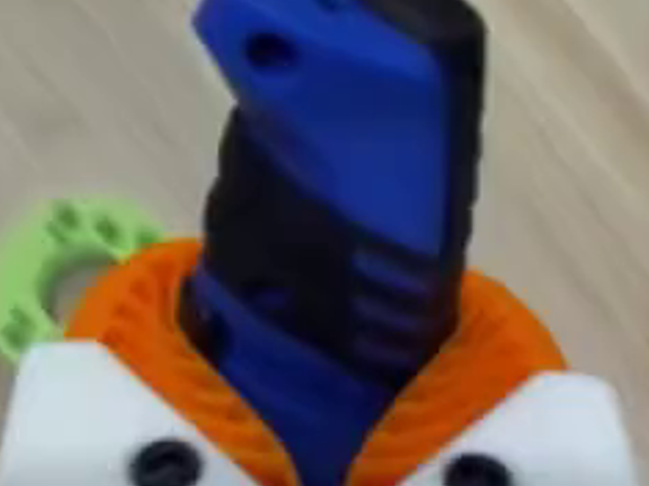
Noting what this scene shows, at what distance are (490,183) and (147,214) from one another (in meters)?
0.17

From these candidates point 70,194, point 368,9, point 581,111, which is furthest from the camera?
point 581,111

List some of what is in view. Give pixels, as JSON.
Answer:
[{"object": "screwdriver", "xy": [335, 225]}]

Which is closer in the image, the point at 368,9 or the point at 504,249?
the point at 368,9

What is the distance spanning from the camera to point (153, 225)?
0.45 m

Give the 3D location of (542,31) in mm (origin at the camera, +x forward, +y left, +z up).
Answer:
(524, -113, 110)

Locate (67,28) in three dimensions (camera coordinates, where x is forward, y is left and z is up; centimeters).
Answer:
(48.1, 12.4, 10.4)

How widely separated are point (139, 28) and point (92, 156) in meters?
0.07

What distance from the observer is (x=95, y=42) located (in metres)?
0.48

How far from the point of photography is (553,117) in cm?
51.3

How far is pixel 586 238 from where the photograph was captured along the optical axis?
500 mm

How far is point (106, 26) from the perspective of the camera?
0.48 metres

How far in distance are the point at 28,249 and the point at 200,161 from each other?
0.09 meters

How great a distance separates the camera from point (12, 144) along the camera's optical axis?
0.46 meters

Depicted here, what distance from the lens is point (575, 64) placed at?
1.714ft

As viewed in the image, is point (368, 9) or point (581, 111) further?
point (581, 111)

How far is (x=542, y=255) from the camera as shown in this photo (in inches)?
19.45

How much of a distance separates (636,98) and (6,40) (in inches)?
12.49
